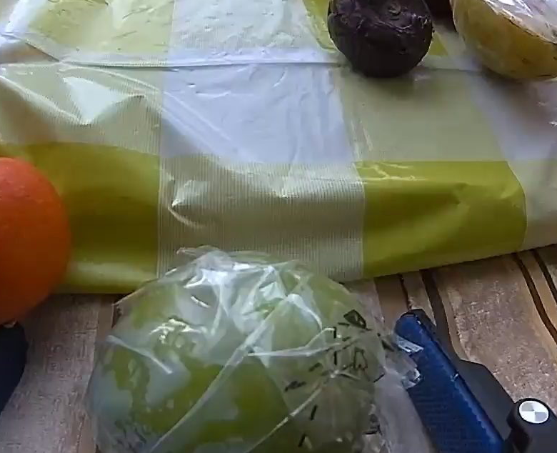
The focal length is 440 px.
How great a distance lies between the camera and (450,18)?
0.180 meters

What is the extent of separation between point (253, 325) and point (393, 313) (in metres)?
0.062

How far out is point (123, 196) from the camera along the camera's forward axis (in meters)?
0.111

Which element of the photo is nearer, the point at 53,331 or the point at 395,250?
the point at 53,331

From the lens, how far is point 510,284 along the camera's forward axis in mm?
123

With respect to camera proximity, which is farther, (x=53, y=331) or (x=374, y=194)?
(x=374, y=194)

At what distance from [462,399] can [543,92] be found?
0.143 metres

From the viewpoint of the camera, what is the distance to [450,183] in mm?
124

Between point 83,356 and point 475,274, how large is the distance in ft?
0.365

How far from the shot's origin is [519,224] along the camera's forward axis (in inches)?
4.93

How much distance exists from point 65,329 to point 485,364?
0.109 metres

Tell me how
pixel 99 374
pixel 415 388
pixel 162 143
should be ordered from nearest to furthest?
pixel 99 374
pixel 415 388
pixel 162 143

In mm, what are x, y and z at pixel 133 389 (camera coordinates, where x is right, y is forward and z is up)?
(-22, 65, -27)

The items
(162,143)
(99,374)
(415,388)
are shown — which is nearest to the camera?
(99,374)

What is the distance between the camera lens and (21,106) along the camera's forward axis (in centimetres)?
10.8

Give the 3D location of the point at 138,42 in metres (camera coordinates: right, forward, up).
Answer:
(-0.051, 0.150, 0.070)

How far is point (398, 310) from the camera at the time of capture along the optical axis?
11.6cm

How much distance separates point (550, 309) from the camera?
116 mm

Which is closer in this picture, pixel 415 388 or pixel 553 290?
pixel 415 388

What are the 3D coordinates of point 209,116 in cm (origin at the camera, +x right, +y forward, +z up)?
(-2.1, 12.9, 3.3)

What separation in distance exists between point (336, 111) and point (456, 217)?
51mm

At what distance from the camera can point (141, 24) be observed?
0.517ft

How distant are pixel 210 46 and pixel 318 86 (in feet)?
0.144
